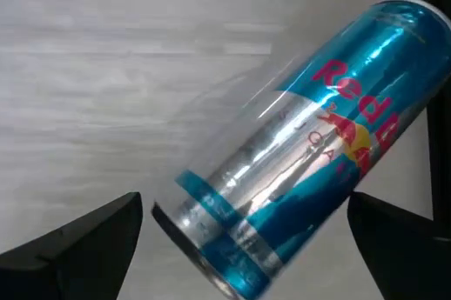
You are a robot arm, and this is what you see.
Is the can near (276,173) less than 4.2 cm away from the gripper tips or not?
Yes.

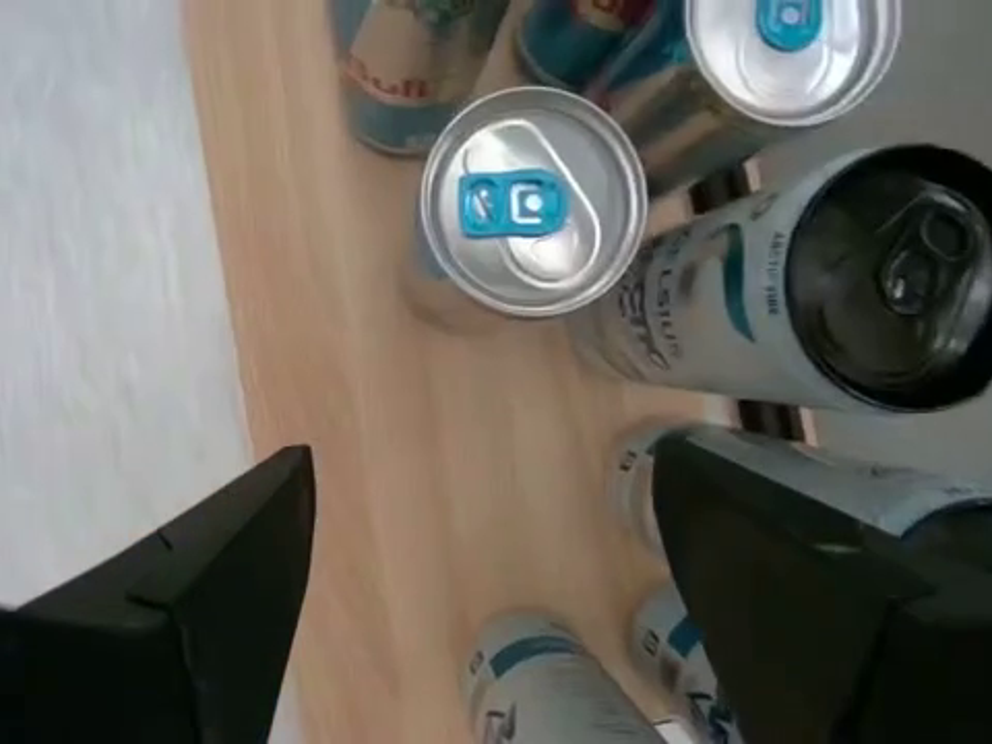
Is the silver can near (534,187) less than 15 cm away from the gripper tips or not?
Yes.

